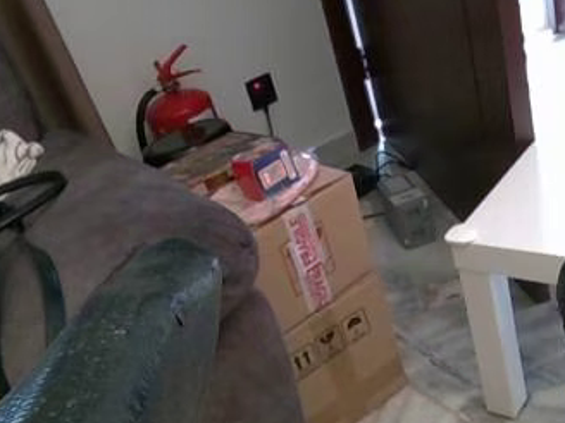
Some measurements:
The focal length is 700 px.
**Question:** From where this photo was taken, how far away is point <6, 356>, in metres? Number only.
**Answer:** 0.707

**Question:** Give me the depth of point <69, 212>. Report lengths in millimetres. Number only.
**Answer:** 804

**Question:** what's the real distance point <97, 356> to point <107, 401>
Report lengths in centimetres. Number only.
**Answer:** 0.6

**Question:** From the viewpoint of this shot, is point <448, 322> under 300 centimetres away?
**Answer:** Yes.

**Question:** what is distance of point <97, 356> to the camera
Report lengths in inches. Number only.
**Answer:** 2.7

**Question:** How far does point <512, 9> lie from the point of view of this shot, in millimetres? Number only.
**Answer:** 1027

